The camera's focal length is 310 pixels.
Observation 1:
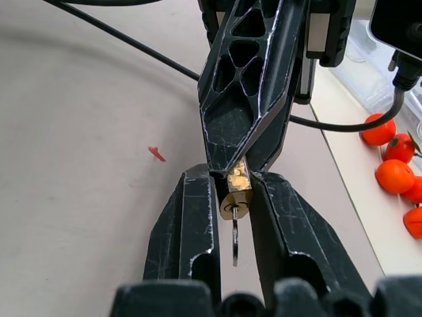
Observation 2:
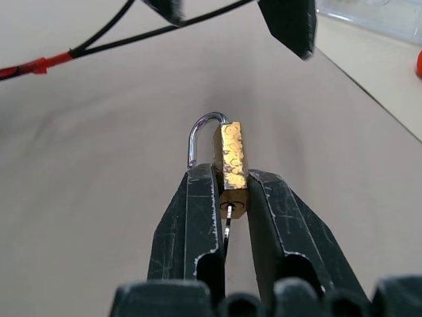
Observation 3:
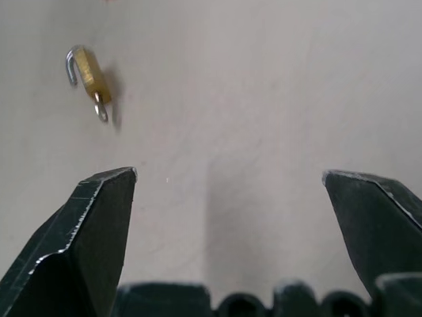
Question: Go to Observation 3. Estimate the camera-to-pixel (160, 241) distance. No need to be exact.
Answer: 14 cm

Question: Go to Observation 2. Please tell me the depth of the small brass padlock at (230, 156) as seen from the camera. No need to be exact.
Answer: 10 cm

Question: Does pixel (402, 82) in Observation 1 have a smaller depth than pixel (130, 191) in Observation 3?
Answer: No

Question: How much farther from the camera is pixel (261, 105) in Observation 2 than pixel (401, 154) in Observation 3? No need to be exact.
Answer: 20 cm

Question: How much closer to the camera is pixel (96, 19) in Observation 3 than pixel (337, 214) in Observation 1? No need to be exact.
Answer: 14 cm

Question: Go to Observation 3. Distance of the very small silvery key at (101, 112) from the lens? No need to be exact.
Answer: 16 cm

